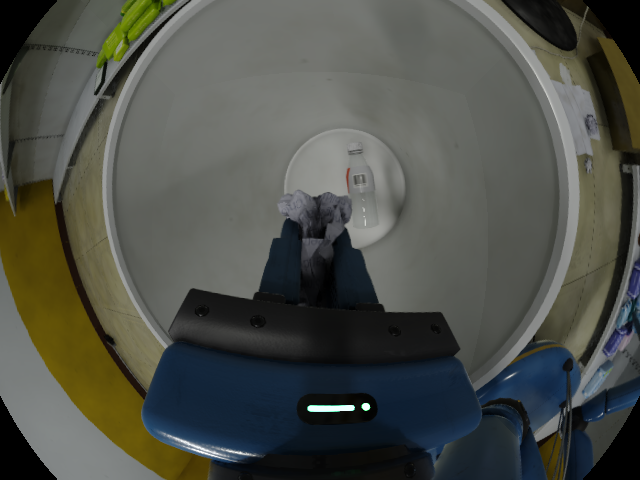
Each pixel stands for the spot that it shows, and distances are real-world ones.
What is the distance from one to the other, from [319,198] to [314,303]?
63 millimetres

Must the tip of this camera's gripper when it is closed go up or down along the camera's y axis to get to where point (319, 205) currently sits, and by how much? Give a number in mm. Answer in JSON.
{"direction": "up", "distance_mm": 20}

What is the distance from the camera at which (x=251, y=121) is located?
25.5 cm

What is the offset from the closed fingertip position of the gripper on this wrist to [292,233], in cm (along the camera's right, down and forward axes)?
(-1.1, -0.3, -2.8)

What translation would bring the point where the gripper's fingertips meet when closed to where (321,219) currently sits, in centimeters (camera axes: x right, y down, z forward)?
(0.6, -1.2, -2.3)

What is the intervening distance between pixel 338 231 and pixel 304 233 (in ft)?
0.064

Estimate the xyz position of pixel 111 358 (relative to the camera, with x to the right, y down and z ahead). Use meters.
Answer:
(-2.441, 1.387, 1.363)

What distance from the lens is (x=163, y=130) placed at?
15.3cm

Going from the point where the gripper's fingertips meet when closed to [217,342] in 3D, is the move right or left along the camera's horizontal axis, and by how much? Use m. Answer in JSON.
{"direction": "left", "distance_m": 0.023}

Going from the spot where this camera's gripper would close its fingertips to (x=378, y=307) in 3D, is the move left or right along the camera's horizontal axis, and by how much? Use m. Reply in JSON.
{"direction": "right", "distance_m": 0.029}

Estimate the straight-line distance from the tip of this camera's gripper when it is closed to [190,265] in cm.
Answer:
16.8

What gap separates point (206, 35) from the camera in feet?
0.313

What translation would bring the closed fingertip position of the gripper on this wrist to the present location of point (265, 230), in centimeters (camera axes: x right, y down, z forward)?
(-9.5, -1.6, 22.8)

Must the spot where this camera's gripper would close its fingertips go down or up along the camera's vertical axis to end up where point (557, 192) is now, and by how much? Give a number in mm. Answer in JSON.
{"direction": "up", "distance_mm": 24}

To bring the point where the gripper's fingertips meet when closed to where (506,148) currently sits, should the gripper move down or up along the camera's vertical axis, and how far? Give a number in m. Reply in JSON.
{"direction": "up", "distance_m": 0.059}

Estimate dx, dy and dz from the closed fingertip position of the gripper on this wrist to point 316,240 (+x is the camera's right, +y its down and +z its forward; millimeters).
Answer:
(3, 1, -48)

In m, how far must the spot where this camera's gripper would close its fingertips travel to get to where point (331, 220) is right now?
0.030

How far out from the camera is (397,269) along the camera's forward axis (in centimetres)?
29.9

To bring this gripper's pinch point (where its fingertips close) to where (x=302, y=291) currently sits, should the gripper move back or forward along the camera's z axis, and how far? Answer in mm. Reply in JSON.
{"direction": "back", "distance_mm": 39}

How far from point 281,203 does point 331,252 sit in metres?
0.051
